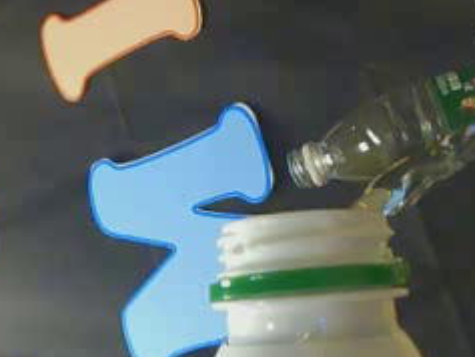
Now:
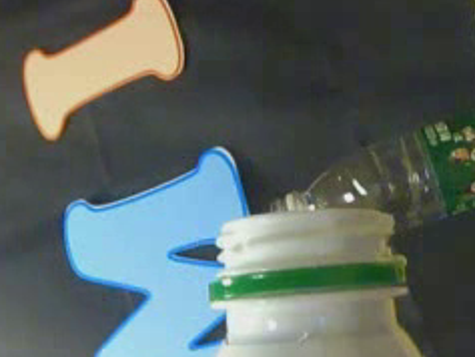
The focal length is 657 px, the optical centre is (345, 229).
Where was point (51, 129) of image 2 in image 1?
[71, 91]
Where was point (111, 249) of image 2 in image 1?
[135, 205]
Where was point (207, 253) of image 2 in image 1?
[229, 211]
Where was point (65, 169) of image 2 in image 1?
[86, 130]
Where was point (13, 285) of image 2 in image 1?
[38, 246]
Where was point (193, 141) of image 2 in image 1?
[213, 97]
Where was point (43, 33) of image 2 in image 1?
out of view
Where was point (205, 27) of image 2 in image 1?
out of view
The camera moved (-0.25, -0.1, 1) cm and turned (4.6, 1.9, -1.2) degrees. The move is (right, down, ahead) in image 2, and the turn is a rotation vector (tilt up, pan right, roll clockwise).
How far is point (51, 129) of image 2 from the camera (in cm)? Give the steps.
Match in image 1: (71, 91)
Lens distortion: too large to triangulate
Depth by eye ~ 86.5 cm
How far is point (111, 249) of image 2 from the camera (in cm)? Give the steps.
Match in image 1: (135, 205)
Lens distortion: too large to triangulate
Depth by eye ~ 83.7 cm
